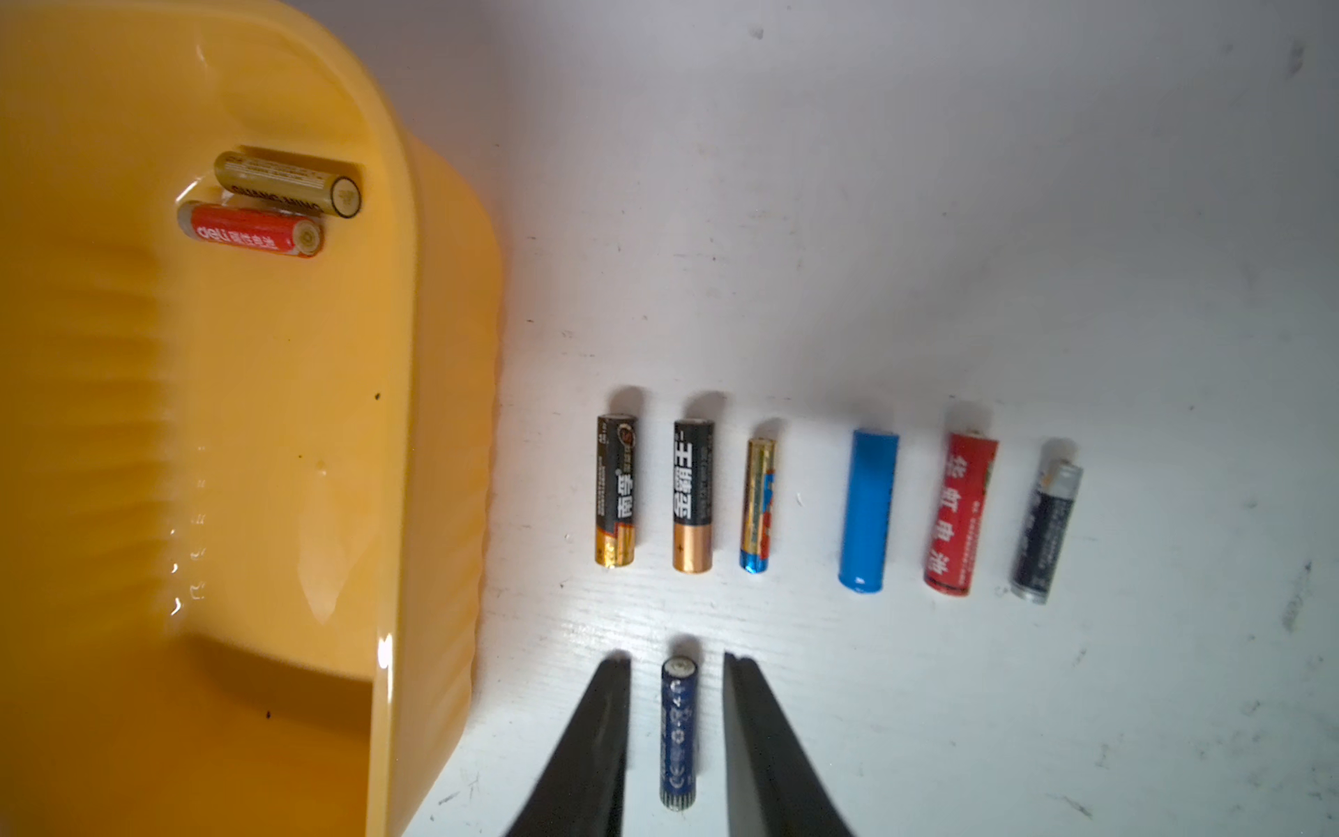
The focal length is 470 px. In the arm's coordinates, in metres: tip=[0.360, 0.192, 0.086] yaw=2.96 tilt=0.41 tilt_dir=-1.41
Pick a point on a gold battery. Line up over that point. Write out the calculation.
Gold battery: pixel (286, 184)
Where the gripper would land: (697, 564)
Gap right in the image ≈ -0.143 m
Gap up in the image ≈ 0.118 m
Image right, in the arm's axes = (cos(yaw), sin(yaw)) = (cos(2.96), sin(2.96)) = (-0.984, 0.181)
Image up, in the arm's axes = (-sin(yaw), cos(yaw)) = (-0.181, -0.984)
Move = gap right * image right + gap up * image up = -0.143 * (-0.984, 0.181) + 0.118 * (-0.181, -0.984) = (0.119, -0.142) m
Goal = tip + move = (0.360, 0.192) + (0.119, -0.142) = (0.479, 0.050) m
Distance to move = sqrt(0.119^2 + (-0.142)^2) = 0.185 m
Already lined up (within 0.02 m)? 0.185 >= 0.02, so no
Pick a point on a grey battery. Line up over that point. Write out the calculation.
Grey battery: pixel (1057, 480)
Where the gripper would land: (697, 564)
Gap right in the image ≈ 0.110 m
Gap up in the image ≈ 0.029 m
Image right, in the arm's axes = (cos(yaw), sin(yaw)) = (cos(2.96), sin(2.96)) = (-0.984, 0.181)
Image up, in the arm's axes = (-sin(yaw), cos(yaw)) = (-0.181, -0.984)
Move = gap right * image right + gap up * image up = 0.110 * (-0.984, 0.181) + 0.029 * (-0.181, -0.984) = (-0.113, -0.009) m
Goal = tip + move = (0.360, 0.192) + (-0.113, -0.009) = (0.247, 0.183) m
Distance to move = sqrt((-0.113)^2 + (-0.009)^2) = 0.113 m
Already lined up (within 0.02 m)? 0.113 >= 0.02, so no
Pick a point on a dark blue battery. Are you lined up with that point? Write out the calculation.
Dark blue battery: pixel (681, 669)
Where the gripper would land: (697, 564)
Gap right in the image ≈ -0.006 m
Gap up in the image ≈ -0.038 m
Image right, in the arm's axes = (cos(yaw), sin(yaw)) = (cos(2.96), sin(2.96)) = (-0.984, 0.181)
Image up, in the arm's axes = (-sin(yaw), cos(yaw)) = (-0.181, -0.984)
Move = gap right * image right + gap up * image up = -0.006 * (-0.984, 0.181) + (-0.038) * (-0.181, -0.984) = (0.013, 0.036) m
Goal = tip + move = (0.360, 0.192) + (0.013, 0.036) = (0.373, 0.228) m
Distance to move = sqrt(0.013^2 + 0.036^2) = 0.038 m
Lined up (within 0.02 m)? 0.038 >= 0.02, so no
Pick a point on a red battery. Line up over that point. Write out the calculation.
Red battery: pixel (950, 562)
Where the gripper would land: (697, 564)
Gap right in the image ≈ 0.078 m
Gap up in the image ≈ 0.005 m
Image right, in the arm's axes = (cos(yaw), sin(yaw)) = (cos(2.96), sin(2.96)) = (-0.984, 0.181)
Image up, in the arm's axes = (-sin(yaw), cos(yaw)) = (-0.181, -0.984)
Move = gap right * image right + gap up * image up = 0.078 * (-0.984, 0.181) + 0.005 * (-0.181, -0.984) = (-0.078, 0.009) m
Goal = tip + move = (0.360, 0.192) + (-0.078, 0.009) = (0.282, 0.201) m
Distance to move = sqrt((-0.078)^2 + 0.009^2) = 0.079 m
Already lined up (within 0.02 m)? 0.079 >= 0.02, so no
